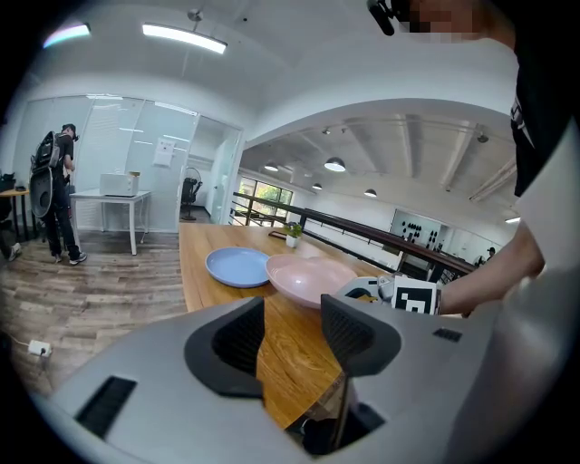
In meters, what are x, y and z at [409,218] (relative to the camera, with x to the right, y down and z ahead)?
(5.868, -0.627, 5.485)

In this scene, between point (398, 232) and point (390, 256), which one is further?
point (398, 232)

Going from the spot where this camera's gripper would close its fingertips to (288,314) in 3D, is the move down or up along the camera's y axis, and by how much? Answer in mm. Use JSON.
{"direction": "down", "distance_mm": 162}

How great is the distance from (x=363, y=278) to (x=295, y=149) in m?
5.605

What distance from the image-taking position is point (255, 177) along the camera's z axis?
5.239 meters

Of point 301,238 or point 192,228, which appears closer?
point 192,228

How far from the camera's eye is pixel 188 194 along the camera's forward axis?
3673 mm

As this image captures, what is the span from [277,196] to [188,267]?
20.162ft

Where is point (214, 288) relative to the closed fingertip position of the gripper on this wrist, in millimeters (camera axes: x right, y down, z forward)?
(-218, 105, 226)

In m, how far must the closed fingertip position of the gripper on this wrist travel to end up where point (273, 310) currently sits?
0.268

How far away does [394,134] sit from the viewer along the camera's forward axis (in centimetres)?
255.0

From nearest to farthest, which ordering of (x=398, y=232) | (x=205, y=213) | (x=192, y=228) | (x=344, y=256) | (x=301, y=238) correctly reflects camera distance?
(x=192, y=228), (x=344, y=256), (x=301, y=238), (x=205, y=213), (x=398, y=232)

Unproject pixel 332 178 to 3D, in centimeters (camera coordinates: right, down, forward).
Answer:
(211.1, -264.5, 645.8)

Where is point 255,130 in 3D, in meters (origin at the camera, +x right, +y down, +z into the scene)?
(-0.707, -2.041, 2.362)

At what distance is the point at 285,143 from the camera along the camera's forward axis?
14.726 ft

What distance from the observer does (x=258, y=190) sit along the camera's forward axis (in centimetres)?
565.8

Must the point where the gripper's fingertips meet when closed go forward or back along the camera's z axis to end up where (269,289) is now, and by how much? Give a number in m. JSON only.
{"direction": "forward", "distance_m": 0.293}

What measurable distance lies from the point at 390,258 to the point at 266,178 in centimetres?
610.8

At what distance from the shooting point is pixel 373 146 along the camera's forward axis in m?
3.408

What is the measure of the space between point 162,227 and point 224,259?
261.0cm

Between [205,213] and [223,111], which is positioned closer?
[223,111]

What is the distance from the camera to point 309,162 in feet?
17.893

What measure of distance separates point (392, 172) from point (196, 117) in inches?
255.53

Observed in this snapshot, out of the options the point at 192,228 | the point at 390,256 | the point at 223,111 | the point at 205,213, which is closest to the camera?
the point at 192,228

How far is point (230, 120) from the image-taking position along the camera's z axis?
2140mm

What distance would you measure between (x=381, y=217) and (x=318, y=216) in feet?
18.814

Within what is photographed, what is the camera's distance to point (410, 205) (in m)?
4.719
